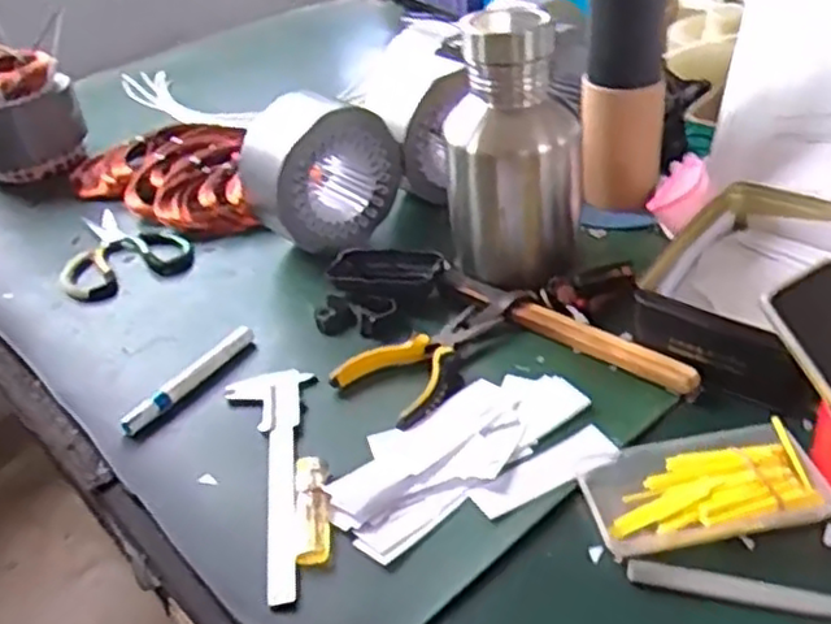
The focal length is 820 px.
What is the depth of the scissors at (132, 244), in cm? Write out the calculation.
Edge pixels: (58, 282), (187, 238)
Physical size across the view: about 14.9 cm
Apparent size = sqrt((187 - 58)^2 + (282 - 238)^2) = 136 px
Depth = focal length * physical size / apparent size = 820 * 14.9 / 136 = 89.8 cm
